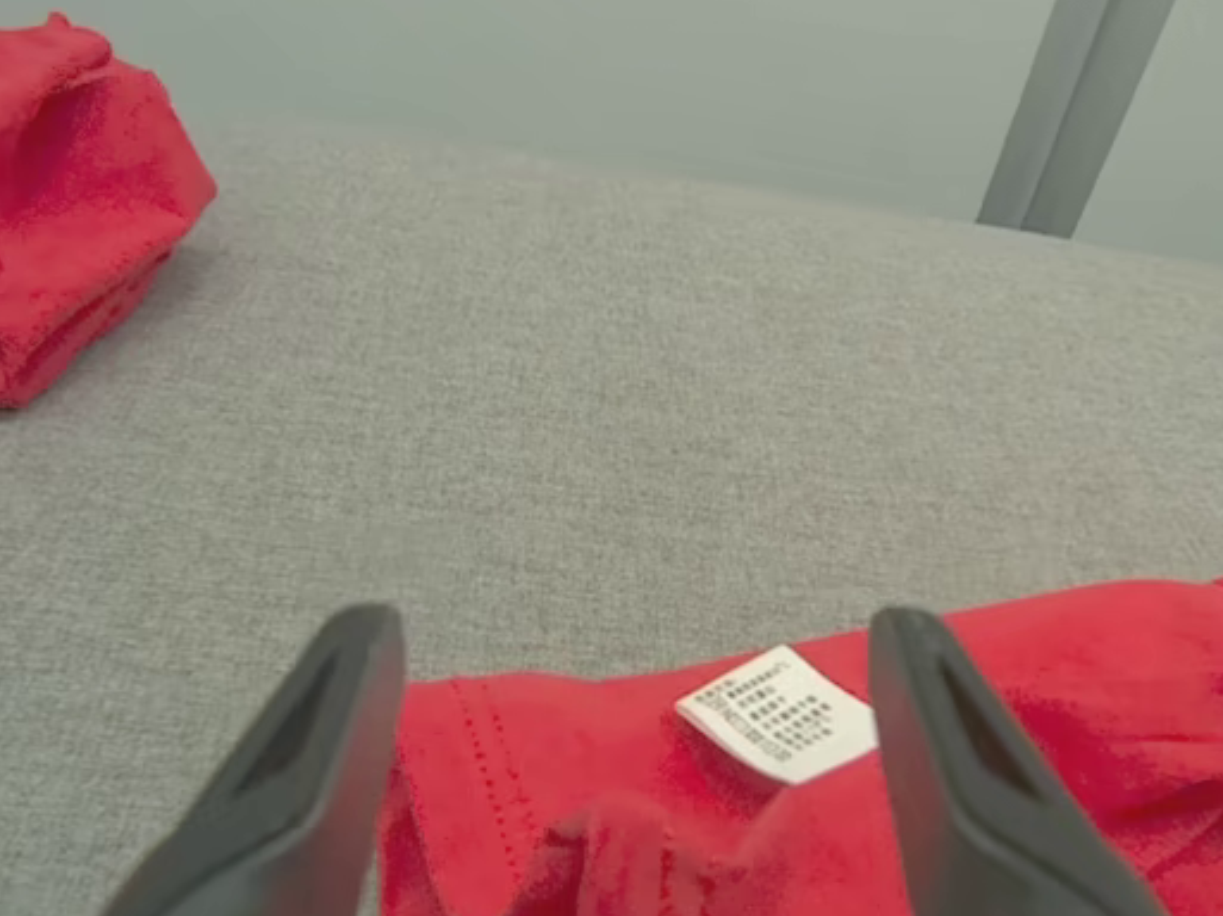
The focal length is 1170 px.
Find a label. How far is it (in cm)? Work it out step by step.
Position in the image: (775, 709)
Edges: (726, 675), (845, 763)
Apparent span = √((845 − 726)² + (763 − 675)²) = 148 px
Actual span ≈ 2.4 cm
Distance from the camera = focal length × actual span ÷ apparent span = 1170 × 2.4 ÷ 148 = 19.0 cm
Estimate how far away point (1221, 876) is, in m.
0.191
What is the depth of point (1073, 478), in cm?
28.5
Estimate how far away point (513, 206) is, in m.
0.353
